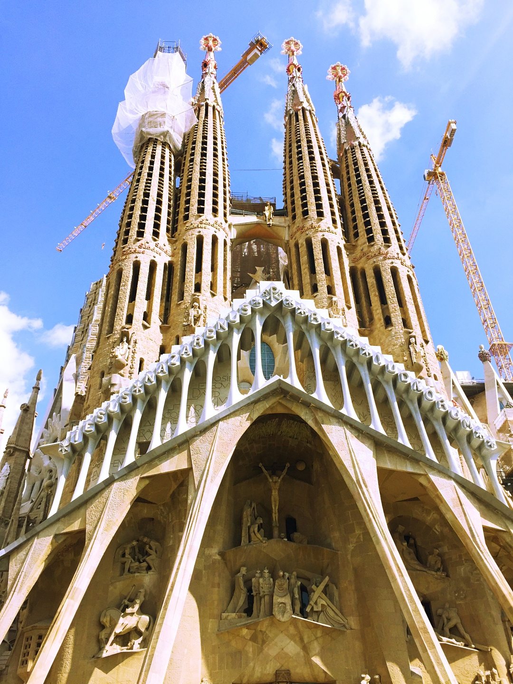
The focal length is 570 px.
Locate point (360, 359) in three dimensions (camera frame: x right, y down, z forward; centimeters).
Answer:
(266, 46, 1448)

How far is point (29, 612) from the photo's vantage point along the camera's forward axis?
1283cm

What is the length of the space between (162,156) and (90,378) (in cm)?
1109

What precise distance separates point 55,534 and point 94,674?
2.90m

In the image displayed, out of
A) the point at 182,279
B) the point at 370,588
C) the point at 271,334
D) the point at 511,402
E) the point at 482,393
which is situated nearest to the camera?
the point at 370,588

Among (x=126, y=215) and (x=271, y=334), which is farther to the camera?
(x=126, y=215)

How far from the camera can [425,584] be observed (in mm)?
13641

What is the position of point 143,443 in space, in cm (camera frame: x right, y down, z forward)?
(-284, 255, 1427)

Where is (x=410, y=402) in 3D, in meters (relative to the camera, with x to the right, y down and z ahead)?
(3.87, 1.51, 14.21)

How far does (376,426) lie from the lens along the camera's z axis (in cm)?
1335

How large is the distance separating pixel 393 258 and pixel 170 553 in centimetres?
1290

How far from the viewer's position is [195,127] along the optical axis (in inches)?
1019

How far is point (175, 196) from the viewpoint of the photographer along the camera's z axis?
76.8 ft

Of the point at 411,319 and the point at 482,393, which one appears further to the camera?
the point at 482,393

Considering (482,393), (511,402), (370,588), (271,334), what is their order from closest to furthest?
(370,588) < (271,334) < (511,402) < (482,393)

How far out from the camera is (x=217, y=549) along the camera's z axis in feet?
45.2

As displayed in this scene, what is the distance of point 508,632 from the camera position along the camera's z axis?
12.8 metres

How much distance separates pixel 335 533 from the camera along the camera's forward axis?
1434 centimetres

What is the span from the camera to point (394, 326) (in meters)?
18.5

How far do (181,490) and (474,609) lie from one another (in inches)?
289

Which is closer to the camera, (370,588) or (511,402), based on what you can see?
(370,588)

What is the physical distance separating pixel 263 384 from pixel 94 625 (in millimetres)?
6450

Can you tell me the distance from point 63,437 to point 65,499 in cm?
298
